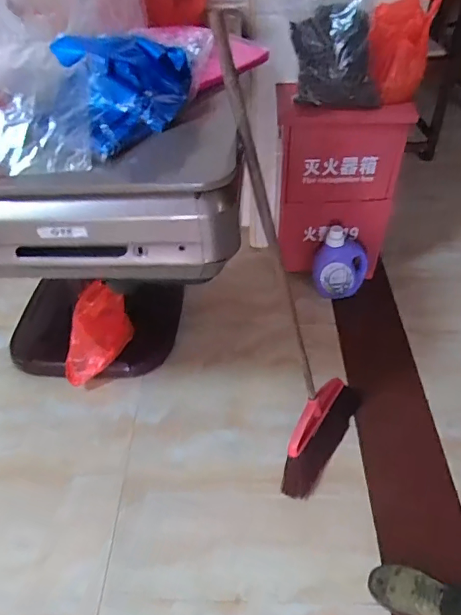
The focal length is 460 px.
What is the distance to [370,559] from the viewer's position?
1026mm

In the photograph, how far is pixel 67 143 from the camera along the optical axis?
2.322ft

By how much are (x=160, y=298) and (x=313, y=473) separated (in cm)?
70.3

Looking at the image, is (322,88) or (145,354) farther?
(145,354)

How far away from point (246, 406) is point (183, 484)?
0.910 ft

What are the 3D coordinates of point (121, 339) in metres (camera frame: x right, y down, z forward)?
(-0.337, 0.099, 1.430)

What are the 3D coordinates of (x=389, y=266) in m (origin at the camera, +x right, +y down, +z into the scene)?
(0.583, -0.151, 1.690)

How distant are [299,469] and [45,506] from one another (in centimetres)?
64.3

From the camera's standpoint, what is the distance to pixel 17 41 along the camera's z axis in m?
0.758

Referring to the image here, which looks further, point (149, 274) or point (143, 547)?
point (143, 547)

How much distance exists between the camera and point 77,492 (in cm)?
116.8

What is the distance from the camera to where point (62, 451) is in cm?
123.2

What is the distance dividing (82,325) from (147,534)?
1.812ft

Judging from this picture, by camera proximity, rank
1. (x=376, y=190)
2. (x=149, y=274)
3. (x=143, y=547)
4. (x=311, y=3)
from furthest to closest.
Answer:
(x=376, y=190) > (x=311, y=3) > (x=143, y=547) > (x=149, y=274)

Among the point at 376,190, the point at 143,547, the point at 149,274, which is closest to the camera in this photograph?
the point at 149,274

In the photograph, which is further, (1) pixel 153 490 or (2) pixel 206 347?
(2) pixel 206 347

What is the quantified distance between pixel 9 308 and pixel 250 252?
0.896 m

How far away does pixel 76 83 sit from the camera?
74.2 cm

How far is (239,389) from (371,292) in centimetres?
61.3

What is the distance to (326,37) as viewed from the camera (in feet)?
3.690

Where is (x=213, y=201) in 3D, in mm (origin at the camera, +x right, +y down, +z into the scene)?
(-27, -166, 724)

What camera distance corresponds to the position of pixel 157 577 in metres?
0.985

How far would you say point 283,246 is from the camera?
1588mm
